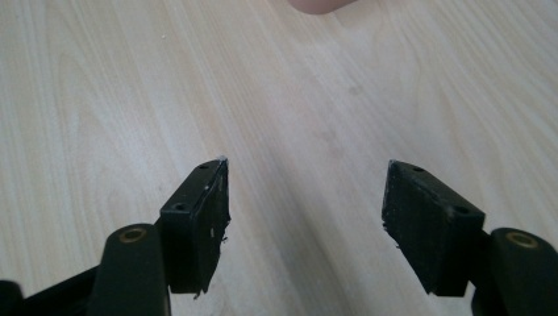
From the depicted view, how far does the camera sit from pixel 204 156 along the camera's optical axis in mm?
156

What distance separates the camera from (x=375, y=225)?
147 millimetres

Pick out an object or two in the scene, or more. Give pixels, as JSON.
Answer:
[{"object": "dish", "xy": [319, 4]}]

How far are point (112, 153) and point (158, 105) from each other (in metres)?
0.04

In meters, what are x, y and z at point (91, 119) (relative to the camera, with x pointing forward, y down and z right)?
(0.162, -0.022, -0.106)

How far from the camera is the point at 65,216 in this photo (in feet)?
0.49

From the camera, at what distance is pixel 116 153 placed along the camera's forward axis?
6.17 inches

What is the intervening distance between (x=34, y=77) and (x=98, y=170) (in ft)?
0.24

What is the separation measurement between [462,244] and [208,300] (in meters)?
0.12

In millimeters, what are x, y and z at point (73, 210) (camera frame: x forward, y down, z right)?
(150, 28, -109)

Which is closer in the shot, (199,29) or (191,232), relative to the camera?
(191,232)

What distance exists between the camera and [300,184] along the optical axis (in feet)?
0.50

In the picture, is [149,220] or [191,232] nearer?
[191,232]

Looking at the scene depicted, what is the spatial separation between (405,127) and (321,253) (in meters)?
0.08

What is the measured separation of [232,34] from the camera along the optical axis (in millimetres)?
173

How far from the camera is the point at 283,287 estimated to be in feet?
0.46

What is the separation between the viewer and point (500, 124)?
158 millimetres

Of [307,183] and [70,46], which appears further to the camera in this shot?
[70,46]
